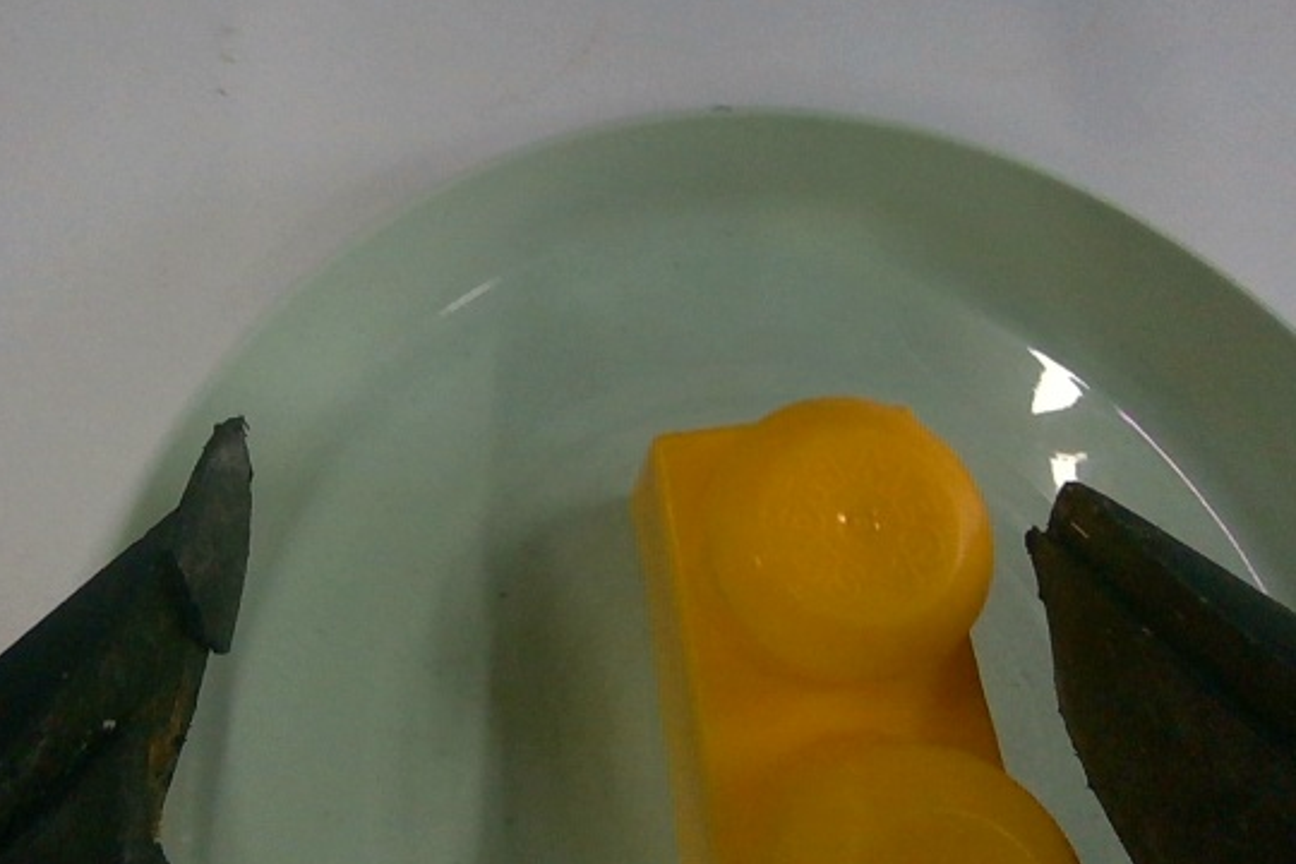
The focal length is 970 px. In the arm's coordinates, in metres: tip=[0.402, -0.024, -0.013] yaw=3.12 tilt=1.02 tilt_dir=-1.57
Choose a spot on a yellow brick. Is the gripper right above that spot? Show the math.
Yellow brick: pixel (841, 632)
Where the gripper would land: (631, 532)
Gap right in the image ≈ 0.017 m
Gap up in the image ≈ -0.013 m
Image right, in the arm's axes = (cos(yaw), sin(yaw)) = (cos(3.12), sin(3.12)) = (-1.000, 0.022)
Image up, in the arm's axes = (-sin(yaw), cos(yaw)) = (-0.022, -1.000)
Move = gap right × image right + gap up × image up = 0.017 × (-1.000, 0.022) + (-0.013) × (-0.022, -1.000) = (-0.017, 0.013) m
Goal = tip + move = (0.402, -0.024) + (-0.017, 0.013) = (0.385, -0.011) m
Length of the move = √((-0.017)² + 0.013²) = 0.021 m
Lined up (within 0.02 m)? 0.021 ≥ 0.02, so no
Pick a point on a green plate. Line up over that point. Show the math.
Green plate: pixel (483, 370)
Where the gripper would land: (631, 532)
Gap right in the image ≈ -0.020 m
Gap up in the image ≈ 0.036 m
Image right, in the arm's axes = (cos(yaw), sin(yaw)) = (cos(3.12), sin(3.12)) = (-1.000, 0.022)
Image up, in the arm's axes = (-sin(yaw), cos(yaw)) = (-0.022, -1.000)
Move = gap right × image right + gap up × image up = -0.020 × (-1.000, 0.022) + 0.036 × (-0.022, -1.000) = (0.019, -0.036) m
Goal = tip + move = (0.402, -0.024) + (0.019, -0.036) = (0.421, -0.060) m
Length of the move = √(0.019² + (-0.036)²) = 0.041 m
Lined up to begin with (within 0.02 m)? 0.041 ≥ 0.02, so no
